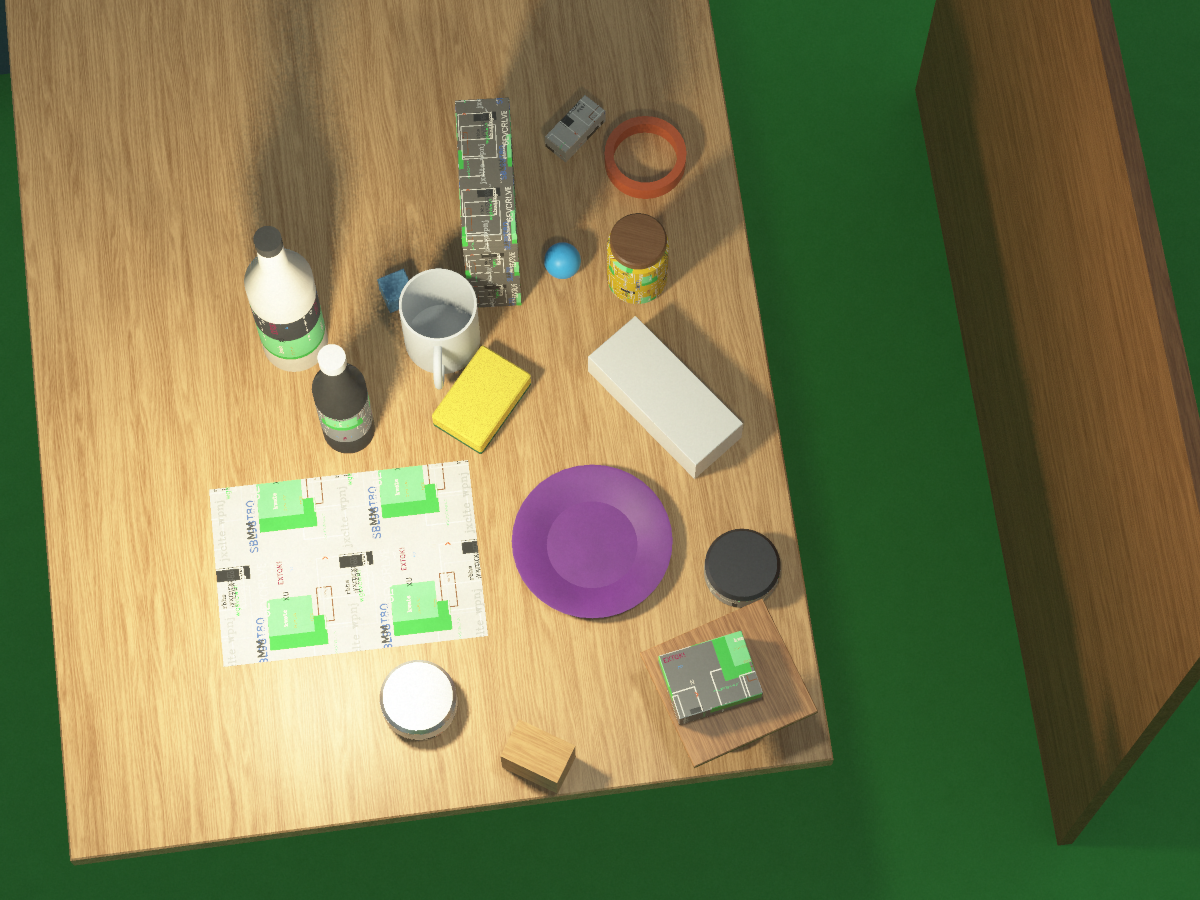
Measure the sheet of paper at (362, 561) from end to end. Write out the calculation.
True size ≈ 29.4 cm
Opposite edges: (217, 578), (477, 548)
Apparent size = √((477 − 217)² + (578 − 548)²) = 262 px
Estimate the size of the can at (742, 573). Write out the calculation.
True size ≈ 8.8 cm
Opposite edges: (742, 529), (742, 606)
Apparent size = 606 − 529 = 77 px
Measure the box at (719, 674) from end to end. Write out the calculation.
True size ≈ 9.4 cm
Opposite edges: (668, 690), (752, 664)
Apparent size = √((752 − 668)² + (690 − 664)²) = 88 px
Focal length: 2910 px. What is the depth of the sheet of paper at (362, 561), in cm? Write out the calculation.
Depth = focal length × true size / apparent size = 2910 × 29.4 / 262 = 326.5 cm
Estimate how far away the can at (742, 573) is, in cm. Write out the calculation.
Depth = focal length × true size / apparent size = 2910 × 8.8 / 77 = 332.6 cm
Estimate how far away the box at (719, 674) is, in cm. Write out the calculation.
Depth = focal length × true size / apparent size = 2910 × 9.4 / 88 = 310.8 cm
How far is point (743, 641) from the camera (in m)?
3.106
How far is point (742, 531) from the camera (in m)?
3.263
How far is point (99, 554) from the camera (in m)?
3.290
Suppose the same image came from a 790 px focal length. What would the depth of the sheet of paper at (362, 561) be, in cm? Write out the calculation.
Depth = focal length × true size / apparent size = 790 × 29.4 / 262 = 88.6 cm
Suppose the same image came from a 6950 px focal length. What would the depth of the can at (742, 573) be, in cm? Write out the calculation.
Depth = focal length × true size / apparent size = 6950 × 8.8 / 77 = 794.3 cm
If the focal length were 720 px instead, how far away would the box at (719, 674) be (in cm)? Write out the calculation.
Depth = focal length × true size / apparent size = 720 × 9.4 / 88 = 76.9 cm
